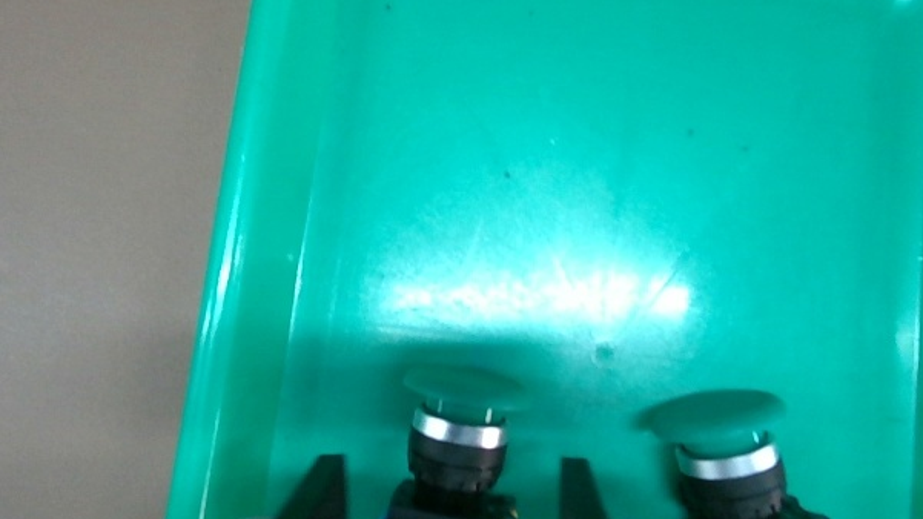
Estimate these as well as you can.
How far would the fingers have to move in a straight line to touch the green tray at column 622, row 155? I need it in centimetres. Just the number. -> 12.3
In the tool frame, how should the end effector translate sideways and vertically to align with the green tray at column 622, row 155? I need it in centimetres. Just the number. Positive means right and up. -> 5.6, 9.5
